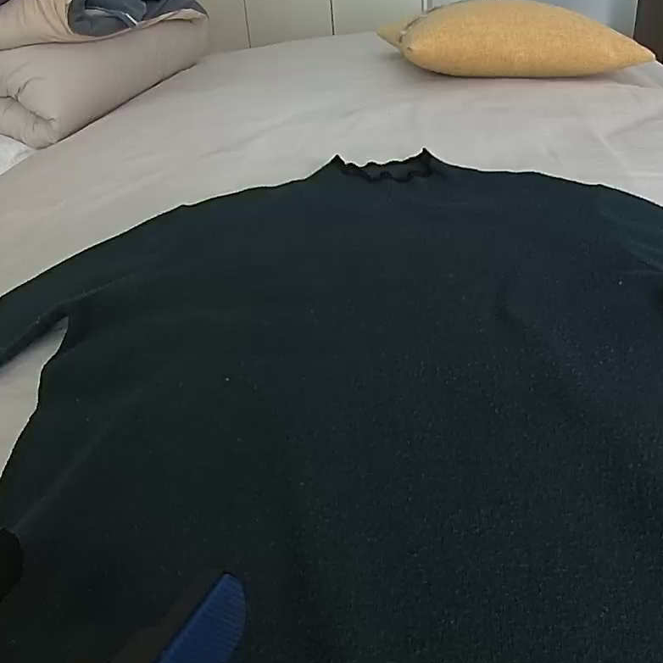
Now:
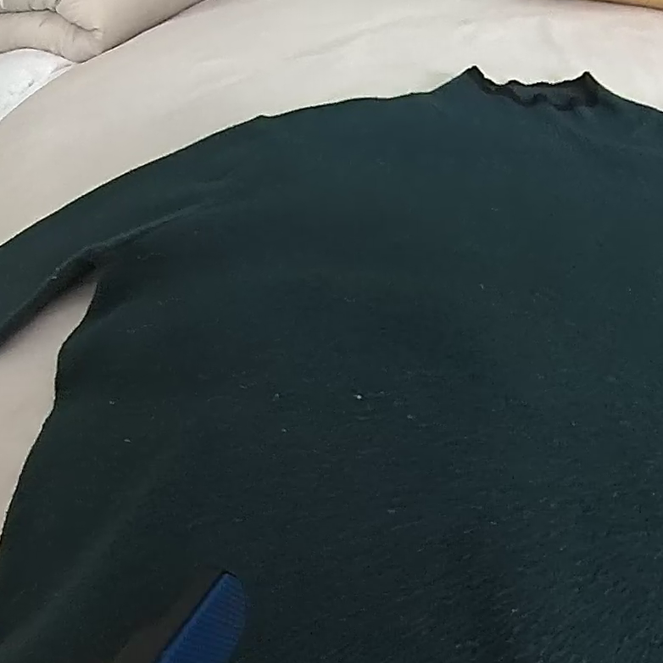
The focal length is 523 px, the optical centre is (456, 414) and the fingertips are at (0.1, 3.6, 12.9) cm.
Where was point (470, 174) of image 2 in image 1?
[315, 236]
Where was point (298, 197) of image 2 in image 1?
[200, 262]
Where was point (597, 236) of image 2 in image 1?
[394, 267]
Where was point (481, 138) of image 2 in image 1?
[330, 210]
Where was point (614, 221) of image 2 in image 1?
[410, 255]
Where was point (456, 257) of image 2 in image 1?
[295, 290]
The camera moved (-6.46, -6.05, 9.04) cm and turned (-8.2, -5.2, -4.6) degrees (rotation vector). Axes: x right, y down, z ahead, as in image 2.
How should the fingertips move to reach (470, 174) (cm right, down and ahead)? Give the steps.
In image 1: (315, 236)
Lens distortion: too large to triangulate
Depth by eye ≈ 24.6 cm
Right of the camera ≈ 0.7 cm
Down from the camera ≈ -12.2 cm
From the fingertips = (right, down, depth) − fingertips = (0.7, -12.2, 24.6) − (0.1, 3.6, 12.9) = (0.6, -15.8, 11.7) cm
Would closing now pinch that exact spot? no
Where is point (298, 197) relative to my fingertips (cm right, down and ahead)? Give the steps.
In image 1: (200, 262)
Lens distortion: too large to triangulate
Depth by eye ≈ 24.3 cm
Right of the camera ≈ -8.2 cm
Down from the camera ≈ -11.2 cm
From the fingertips = (right, down, depth) − fingertips = (-8.2, -11.2, 24.3) − (0.1, 3.6, 12.9) = (-8.3, -14.8, 11.4) cm
Would closing now pinch that exact spot? no
